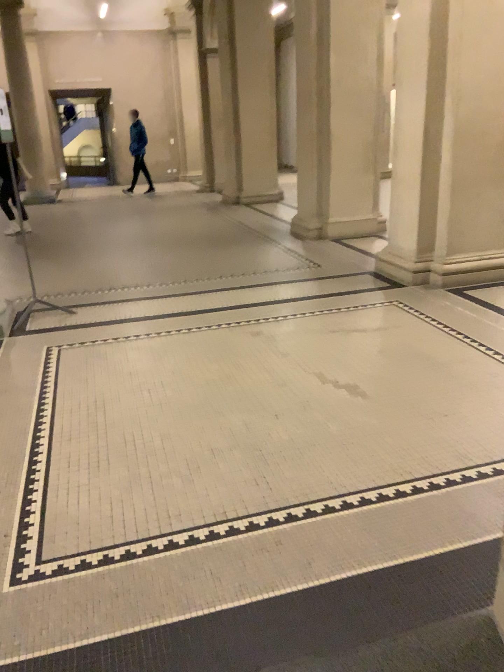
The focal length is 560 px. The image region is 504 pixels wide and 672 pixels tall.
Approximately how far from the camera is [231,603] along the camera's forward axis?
1821 mm

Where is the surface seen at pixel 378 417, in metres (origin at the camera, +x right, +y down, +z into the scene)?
(0.66, 0.46, 2.93)

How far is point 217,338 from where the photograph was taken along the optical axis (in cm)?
410

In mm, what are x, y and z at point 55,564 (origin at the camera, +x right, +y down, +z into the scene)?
(-702, 845, 2012)

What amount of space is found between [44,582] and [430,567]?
1331mm

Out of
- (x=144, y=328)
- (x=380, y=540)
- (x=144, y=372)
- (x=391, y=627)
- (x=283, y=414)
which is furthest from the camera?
(x=144, y=328)

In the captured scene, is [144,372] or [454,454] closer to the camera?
[454,454]

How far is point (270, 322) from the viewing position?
439cm

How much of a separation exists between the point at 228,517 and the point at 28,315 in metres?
3.16

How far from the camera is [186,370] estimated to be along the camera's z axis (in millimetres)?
3586

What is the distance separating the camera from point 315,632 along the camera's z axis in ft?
5.58

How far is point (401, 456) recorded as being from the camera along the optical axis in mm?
2574

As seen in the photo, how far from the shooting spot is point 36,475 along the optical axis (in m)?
2.55

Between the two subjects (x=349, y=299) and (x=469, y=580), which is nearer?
(x=469, y=580)

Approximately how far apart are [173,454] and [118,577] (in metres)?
0.77

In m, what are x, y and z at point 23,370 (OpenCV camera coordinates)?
(-1.49, 0.27, 3.69)

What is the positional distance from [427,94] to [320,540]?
13.4 feet

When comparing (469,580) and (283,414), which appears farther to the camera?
(283,414)

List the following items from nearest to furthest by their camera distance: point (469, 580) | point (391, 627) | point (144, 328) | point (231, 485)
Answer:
point (391, 627), point (469, 580), point (231, 485), point (144, 328)

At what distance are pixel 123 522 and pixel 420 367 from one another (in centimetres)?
207

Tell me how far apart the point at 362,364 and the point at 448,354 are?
0.59 meters

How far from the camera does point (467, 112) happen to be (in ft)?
15.6

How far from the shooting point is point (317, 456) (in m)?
2.61
